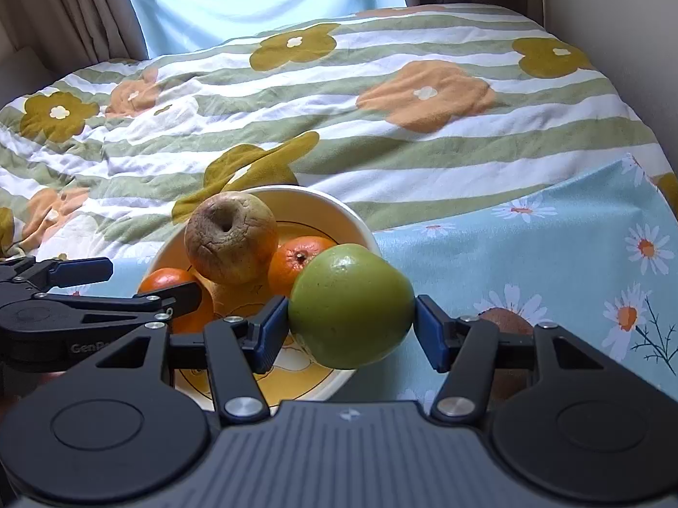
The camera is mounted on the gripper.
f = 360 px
[request] To get the green apple at pixel [350, 304] over to the orange at pixel [296, 252], would it have to move closer to the camera or farther from the camera?
1) closer
2) farther
[reply] 2) farther
[request] Would the robot find the green apple at pixel [350, 304] too wide for its fingers, which open to 30 millimetres?
1) No
2) Yes
[reply] 2) Yes
[request] Relative to the bowl at pixel [301, 210], is the green apple at pixel [350, 304] farther from or closer to the camera?
1) closer
2) farther
[reply] 1) closer
[request] If someone slid the green apple at pixel [350, 304] over to the bowl at pixel [301, 210], would it travel up or down in the frame?
1) down
2) up
[reply] 2) up
